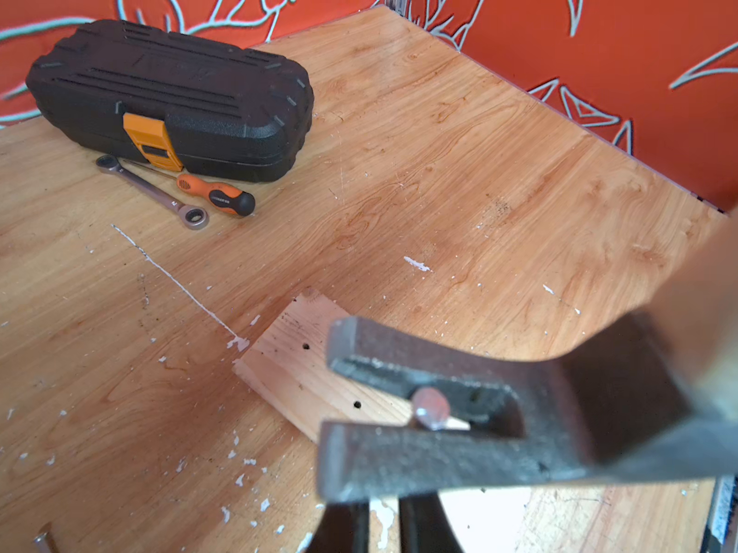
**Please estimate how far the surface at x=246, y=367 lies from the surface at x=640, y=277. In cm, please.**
40.7

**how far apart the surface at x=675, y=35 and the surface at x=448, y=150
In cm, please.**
34.9

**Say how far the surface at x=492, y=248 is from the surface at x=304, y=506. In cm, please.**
27.6

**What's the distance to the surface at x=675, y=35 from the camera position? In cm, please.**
39.6

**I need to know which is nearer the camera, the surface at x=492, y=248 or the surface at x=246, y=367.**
surface at x=246, y=367

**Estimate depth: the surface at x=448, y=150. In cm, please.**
40.6

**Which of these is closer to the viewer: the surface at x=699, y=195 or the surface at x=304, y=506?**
surface at x=304, y=506

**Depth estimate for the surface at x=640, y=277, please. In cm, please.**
33.1

